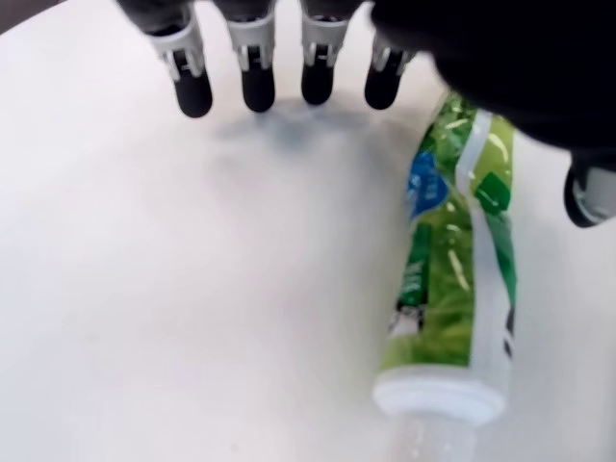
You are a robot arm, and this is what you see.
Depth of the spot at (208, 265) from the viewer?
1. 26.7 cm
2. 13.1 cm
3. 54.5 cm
2
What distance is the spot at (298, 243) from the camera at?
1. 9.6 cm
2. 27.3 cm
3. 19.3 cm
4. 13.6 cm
4
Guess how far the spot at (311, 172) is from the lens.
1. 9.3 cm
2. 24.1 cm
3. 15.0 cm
3
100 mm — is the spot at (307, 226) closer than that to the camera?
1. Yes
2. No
2
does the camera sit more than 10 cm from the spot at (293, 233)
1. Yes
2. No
1
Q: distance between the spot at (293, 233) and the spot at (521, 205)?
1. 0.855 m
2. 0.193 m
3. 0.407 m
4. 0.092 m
4
